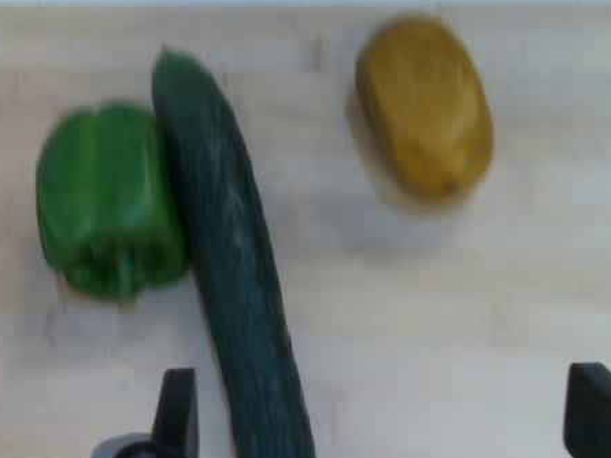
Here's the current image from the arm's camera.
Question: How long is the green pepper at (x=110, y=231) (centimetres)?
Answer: Around 9.4 centimetres.

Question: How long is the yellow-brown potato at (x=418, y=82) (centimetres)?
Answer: Around 8.5 centimetres.

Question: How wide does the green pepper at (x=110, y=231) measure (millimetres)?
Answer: Around 62 millimetres.

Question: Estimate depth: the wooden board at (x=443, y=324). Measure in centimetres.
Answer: Around 39.3 centimetres.

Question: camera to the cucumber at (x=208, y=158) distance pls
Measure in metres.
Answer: Around 0.395 metres.

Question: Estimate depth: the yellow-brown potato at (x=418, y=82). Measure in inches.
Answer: Around 14.7 inches.

